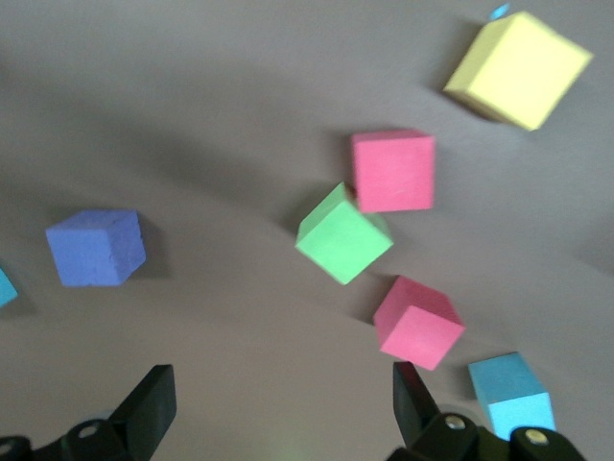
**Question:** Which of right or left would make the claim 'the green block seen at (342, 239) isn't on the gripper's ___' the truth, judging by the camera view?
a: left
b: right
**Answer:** a

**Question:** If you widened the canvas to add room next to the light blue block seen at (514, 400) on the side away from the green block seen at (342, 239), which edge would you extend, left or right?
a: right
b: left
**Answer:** a

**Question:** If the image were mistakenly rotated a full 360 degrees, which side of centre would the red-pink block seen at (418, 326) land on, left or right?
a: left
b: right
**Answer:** b

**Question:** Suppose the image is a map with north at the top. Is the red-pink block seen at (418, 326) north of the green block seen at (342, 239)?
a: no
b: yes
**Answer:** a

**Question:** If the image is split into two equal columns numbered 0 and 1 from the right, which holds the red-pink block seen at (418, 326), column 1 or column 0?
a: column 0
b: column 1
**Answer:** a

